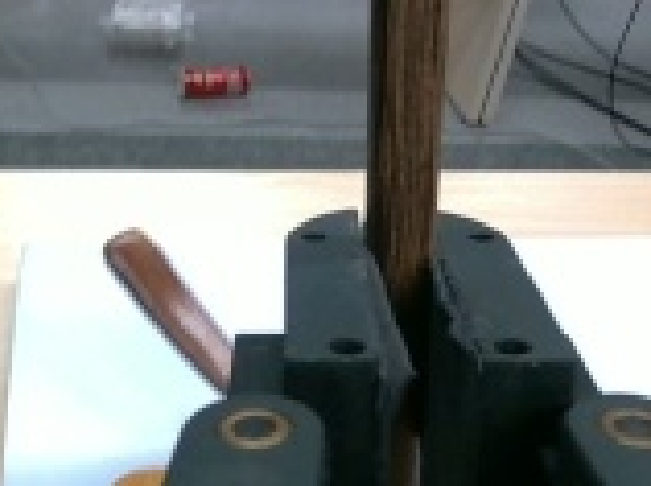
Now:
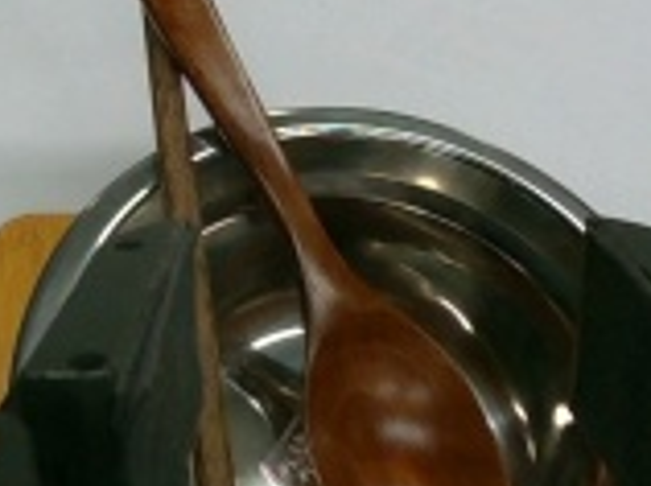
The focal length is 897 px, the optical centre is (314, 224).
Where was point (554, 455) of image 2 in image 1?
out of view
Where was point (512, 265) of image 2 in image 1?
hidden
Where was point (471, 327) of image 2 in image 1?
out of view
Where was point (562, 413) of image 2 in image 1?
out of view
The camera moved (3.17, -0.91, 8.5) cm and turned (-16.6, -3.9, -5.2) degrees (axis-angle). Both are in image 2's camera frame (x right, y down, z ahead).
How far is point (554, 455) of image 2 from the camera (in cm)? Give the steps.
Same point in image 1: out of view, so can't triangulate
Depth ≈ 20.0 cm
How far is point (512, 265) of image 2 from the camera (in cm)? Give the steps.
Same point in image 1: hidden, so can't triangulate
Depth ≈ 21.1 cm
